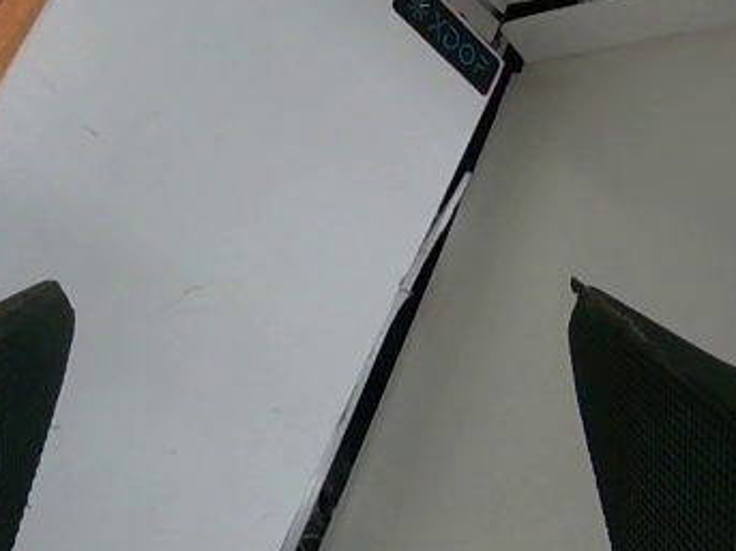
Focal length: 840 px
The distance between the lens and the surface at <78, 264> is 465mm.
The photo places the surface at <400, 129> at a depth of 596mm.
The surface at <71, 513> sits 474mm from the camera.
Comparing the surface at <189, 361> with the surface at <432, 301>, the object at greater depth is the surface at <432, 301>.
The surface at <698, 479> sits 97mm from the camera.
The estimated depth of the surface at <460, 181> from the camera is 686mm.
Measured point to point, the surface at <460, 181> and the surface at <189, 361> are 284mm apart.
